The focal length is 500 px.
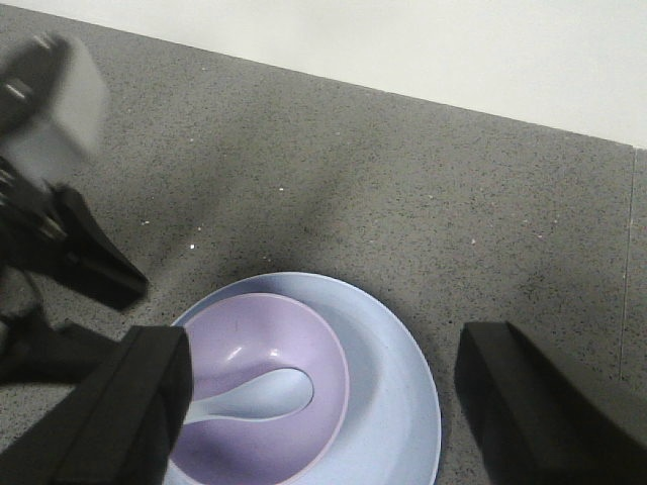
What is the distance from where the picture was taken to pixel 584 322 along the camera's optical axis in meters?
0.422

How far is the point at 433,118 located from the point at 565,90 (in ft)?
0.449

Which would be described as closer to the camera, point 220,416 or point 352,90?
point 220,416

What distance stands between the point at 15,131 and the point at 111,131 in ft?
1.327

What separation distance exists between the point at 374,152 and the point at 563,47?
0.676 ft

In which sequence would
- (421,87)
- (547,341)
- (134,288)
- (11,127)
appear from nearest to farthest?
(11,127), (134,288), (547,341), (421,87)

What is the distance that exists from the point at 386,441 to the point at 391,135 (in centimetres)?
32.9

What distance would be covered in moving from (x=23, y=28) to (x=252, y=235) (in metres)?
0.512

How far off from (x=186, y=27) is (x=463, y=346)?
2.150 feet

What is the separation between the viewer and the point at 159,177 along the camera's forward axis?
535mm

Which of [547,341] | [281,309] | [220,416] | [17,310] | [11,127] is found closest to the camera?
[11,127]

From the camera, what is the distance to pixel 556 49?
0.487 metres

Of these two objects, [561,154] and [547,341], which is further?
[561,154]

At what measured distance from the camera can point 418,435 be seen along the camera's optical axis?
35.4 centimetres

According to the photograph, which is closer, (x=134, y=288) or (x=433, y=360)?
(x=134, y=288)

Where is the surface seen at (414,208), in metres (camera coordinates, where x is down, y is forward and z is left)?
(-0.017, 0.500, -0.091)

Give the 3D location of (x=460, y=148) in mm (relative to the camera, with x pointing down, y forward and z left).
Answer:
(-86, 549, -149)

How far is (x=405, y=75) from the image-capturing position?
580 millimetres

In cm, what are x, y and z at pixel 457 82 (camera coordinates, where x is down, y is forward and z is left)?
(-16.0, 56.0, -14.8)

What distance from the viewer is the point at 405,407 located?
0.369 metres

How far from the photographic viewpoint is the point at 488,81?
0.544 m

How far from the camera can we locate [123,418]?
79mm

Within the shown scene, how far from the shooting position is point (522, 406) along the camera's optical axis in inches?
3.43
